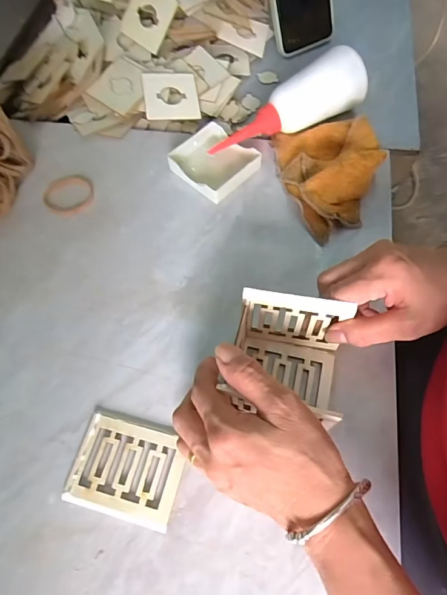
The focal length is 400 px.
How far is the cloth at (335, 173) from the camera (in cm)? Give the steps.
Opposite edges: (307, 129), (359, 226)
Real span ≈ 11.1 cm
Span in pixels = √((359 − 307)² + (226 − 129)²) = 110 px
Depth = focal length × real span / span in pixels = 400 × 11.1 / 110 = 40.4 cm
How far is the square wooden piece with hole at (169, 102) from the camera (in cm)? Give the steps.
Opposite edges: (144, 96), (198, 96)
Real span ≈ 6.3 cm
Span in pixels = 198 − 144 = 54 px
Depth = focal length × real span / span in pixels = 400 × 6.3 / 54 = 46.7 cm
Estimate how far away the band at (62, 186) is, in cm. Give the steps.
Opposite edges: (43, 195), (94, 195)
Real span ≈ 5.5 cm
Span in pixels = 94 − 43 = 51 px
Depth = focal length × real span / span in pixels = 400 × 5.5 / 51 = 43.1 cm
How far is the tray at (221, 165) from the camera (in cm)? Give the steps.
Opposite edges: (187, 140), (243, 182)
Real span ≈ 7.6 cm
Span in pixels = √((243 − 187)² + (182 − 140)²) = 70 px
Depth = focal length × real span / span in pixels = 400 × 7.6 / 70 = 43.4 cm
